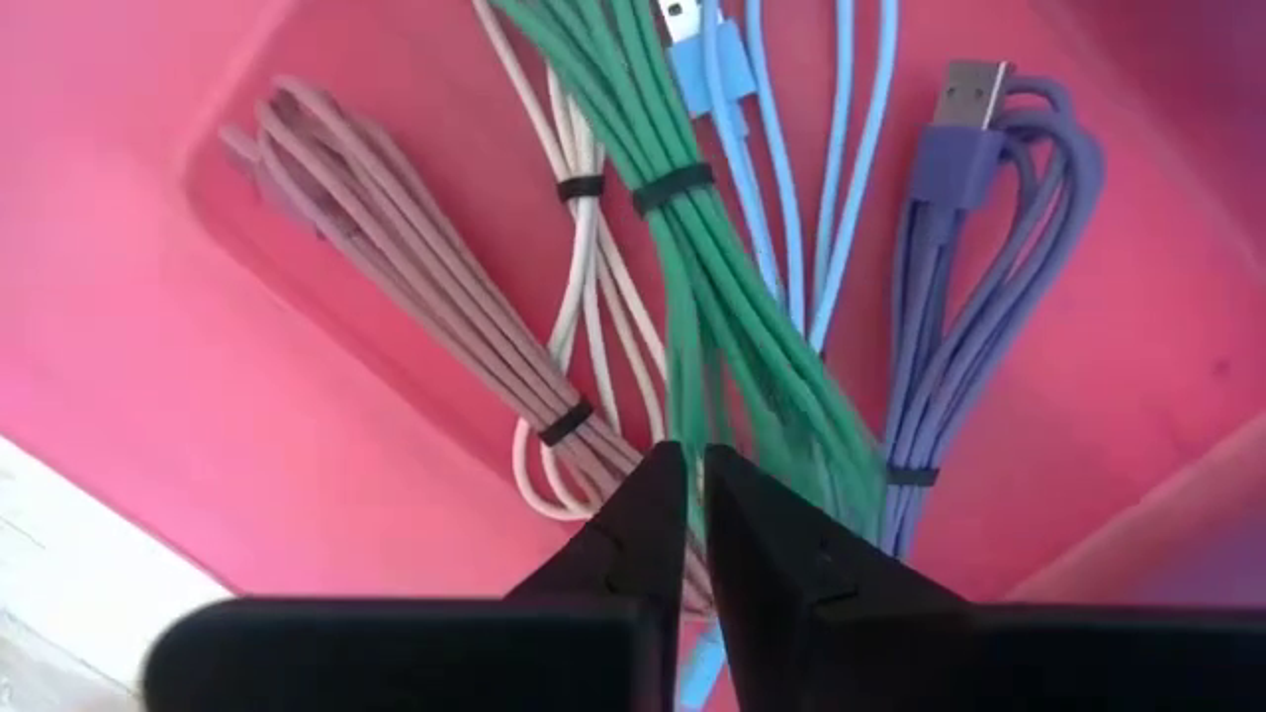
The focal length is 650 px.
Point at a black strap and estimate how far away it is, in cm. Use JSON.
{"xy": [693, 177], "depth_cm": 13.2}
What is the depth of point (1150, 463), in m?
0.17
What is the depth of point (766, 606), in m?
0.07
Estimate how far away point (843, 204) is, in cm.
14.7
